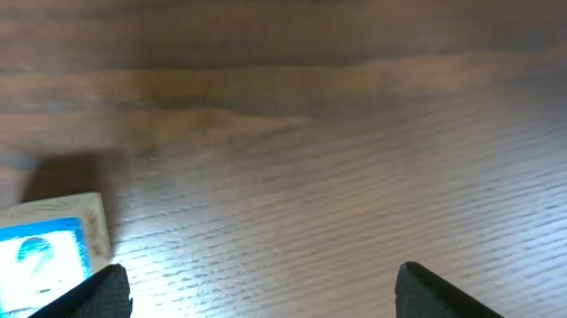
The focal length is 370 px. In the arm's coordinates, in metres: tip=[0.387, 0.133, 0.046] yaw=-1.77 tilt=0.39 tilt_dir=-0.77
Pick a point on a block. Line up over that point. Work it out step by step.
Block: at (40, 249)
Spot straight below the gripper: (227, 229)
Error right in the image ≈ -0.059 m
Error up in the image ≈ 0.006 m (measured in the arm's xy plane; from this camera angle, the point appears below the landing spot)
Image right, in the arm's axes = (cos(yaw), sin(yaw)) = (cos(-1.77), sin(-1.77)) = (-0.198, -0.980)
Image up, in the arm's axes = (-sin(yaw), cos(yaw)) = (0.980, -0.198)
Move = error right × image right + error up × image up = -0.059 × (-0.198, -0.980) + 0.006 × (0.980, -0.198) = (0.018, 0.057) m
Target = tip + move = (0.387, 0.133) + (0.018, 0.057) = (0.405, 0.190) m
Length of the move = √(0.018² + 0.057²) = 0.060 m
Lined up already (within 0.02 m)? 0.060 ≥ 0.02, so no
